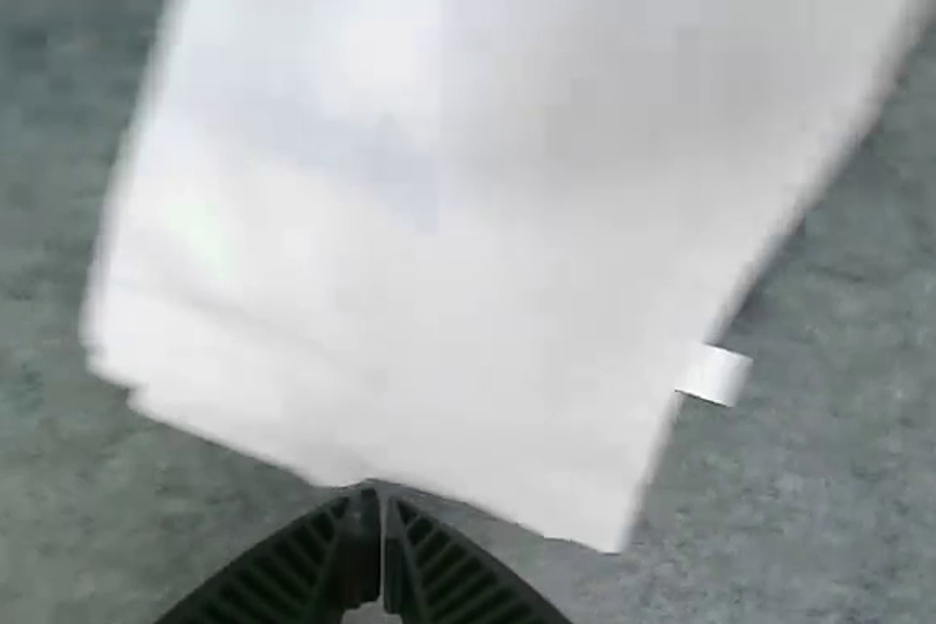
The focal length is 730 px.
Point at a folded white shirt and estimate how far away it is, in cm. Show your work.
Pixel: (446, 247)
Opposite edges: (132, 126), (756, 274)
Size in the image = sqrt((756 - 132)^2 + (274 - 126)^2) = 641 px
Physical size ≈ 17.1 cm
Depth = focal length * physical size / size in the image = 730 * 17.1 / 641 = 19.5 cm
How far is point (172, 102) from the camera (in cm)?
18.7
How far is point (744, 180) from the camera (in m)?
0.194
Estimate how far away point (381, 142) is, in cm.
18.9
